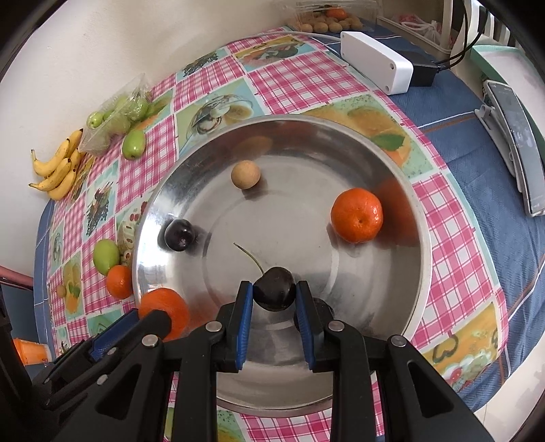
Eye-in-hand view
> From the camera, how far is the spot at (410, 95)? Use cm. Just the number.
16.6
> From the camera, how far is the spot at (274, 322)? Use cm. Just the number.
14.8
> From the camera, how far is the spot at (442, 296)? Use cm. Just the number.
11.6
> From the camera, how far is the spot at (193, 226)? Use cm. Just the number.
18.8
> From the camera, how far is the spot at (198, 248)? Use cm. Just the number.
18.2
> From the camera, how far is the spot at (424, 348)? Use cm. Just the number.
10.8
